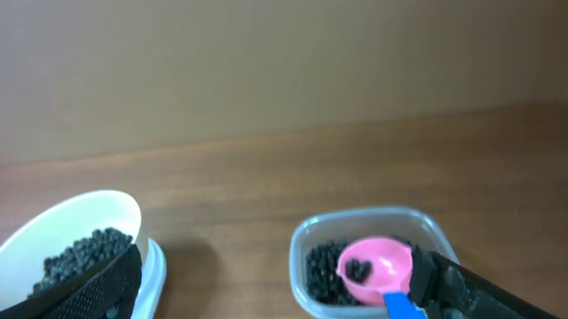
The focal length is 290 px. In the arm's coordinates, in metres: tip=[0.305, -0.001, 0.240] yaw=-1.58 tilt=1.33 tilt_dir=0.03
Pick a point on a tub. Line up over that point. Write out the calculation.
Tub: at (306, 239)
Where the gripper would land: below the image
Error right in the image ≈ 0.003 m
Error up in the image ≈ 0.147 m
Image right, in the arm's axes = (cos(yaw), sin(yaw)) = (cos(-1.58), sin(-1.58)) = (-0.009, -1.000)
Image up, in the arm's axes = (-sin(yaw), cos(yaw)) = (1.000, -0.009)
Move = error right · image right + error up · image up = 0.003 · (-0.009, -1.000) + 0.147 · (1.000, -0.009) = (0.147, -0.004) m
New position = tip + move = (0.305, -0.001) + (0.147, -0.004) = (0.452, -0.005) m
Distance to move = √(0.147² + (-0.004)²) = 0.147 m
Lined up to begin with (within 0.02 m)? 0.147 ≥ 0.02, so no
